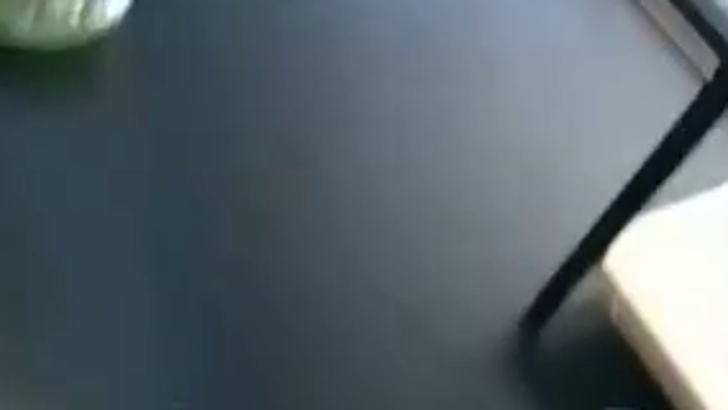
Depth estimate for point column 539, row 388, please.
31.6 centimeters.
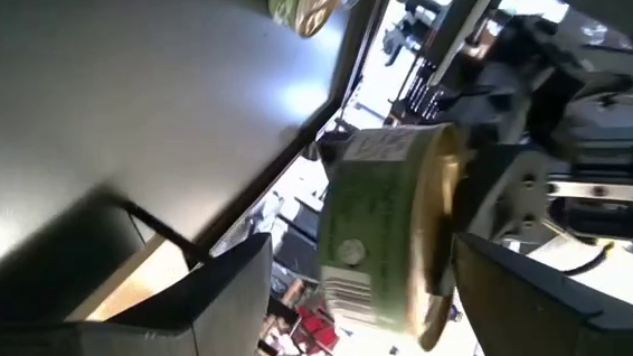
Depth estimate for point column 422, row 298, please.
13.8 centimeters.
